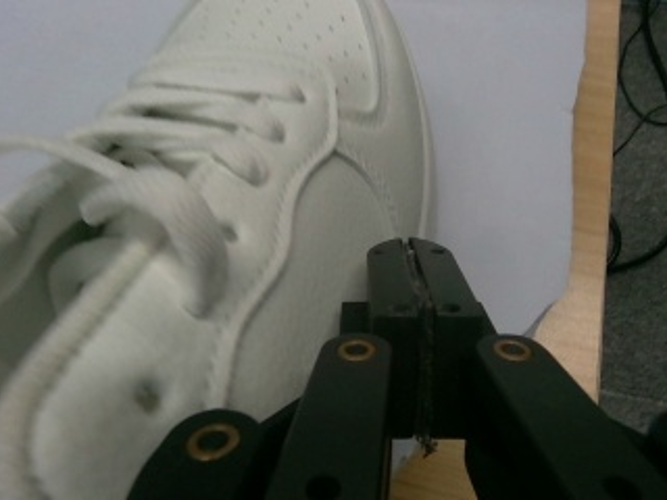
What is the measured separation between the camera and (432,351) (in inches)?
3.10

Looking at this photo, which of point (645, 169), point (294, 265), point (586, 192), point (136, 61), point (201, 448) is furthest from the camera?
point (645, 169)

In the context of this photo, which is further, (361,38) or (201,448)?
(361,38)

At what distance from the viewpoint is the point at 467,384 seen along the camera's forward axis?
2.92 inches

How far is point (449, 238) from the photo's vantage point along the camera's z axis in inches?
6.67

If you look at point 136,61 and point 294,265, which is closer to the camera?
point 294,265

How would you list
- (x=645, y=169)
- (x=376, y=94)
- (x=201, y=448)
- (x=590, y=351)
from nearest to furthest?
(x=201, y=448) → (x=376, y=94) → (x=590, y=351) → (x=645, y=169)

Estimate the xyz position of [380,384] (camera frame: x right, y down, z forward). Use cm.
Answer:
(0.7, 1.9, 6.3)

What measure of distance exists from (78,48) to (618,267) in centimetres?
89.4

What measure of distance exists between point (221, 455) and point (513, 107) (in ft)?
0.588

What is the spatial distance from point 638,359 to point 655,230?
0.256 meters

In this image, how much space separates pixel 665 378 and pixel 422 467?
0.809m

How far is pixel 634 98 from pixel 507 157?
39.25 inches

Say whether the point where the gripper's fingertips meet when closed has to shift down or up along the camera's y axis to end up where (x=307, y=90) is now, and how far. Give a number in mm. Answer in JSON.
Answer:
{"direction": "up", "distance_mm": 50}

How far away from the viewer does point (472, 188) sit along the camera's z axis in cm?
17.5

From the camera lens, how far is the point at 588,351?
0.164 meters

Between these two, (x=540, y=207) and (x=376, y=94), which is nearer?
(x=376, y=94)

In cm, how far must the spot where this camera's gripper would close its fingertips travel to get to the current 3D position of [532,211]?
8.4

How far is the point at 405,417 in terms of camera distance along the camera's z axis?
7.7cm

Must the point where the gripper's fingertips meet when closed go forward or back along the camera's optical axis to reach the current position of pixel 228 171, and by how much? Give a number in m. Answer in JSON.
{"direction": "back", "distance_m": 0.020}

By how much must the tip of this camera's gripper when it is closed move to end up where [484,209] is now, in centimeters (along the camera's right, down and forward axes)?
(4.1, -2.2, 5.9)

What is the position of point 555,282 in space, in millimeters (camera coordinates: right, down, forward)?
(80, 12, 157)

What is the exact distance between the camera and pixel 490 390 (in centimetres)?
6.5

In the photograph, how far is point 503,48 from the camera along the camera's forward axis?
19.7 centimetres

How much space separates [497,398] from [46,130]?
23.2 cm

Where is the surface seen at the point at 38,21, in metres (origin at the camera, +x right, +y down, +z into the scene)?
(-0.153, -0.119, 0.247)

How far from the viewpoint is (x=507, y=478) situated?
2.39 inches
